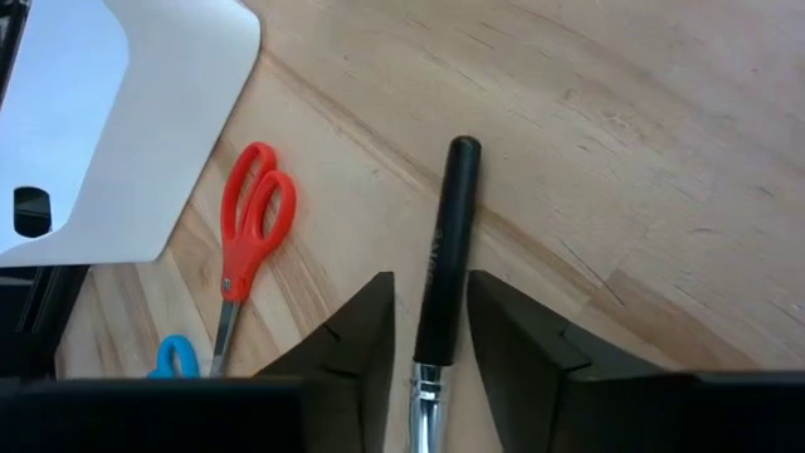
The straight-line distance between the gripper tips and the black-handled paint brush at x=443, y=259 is 13mm.
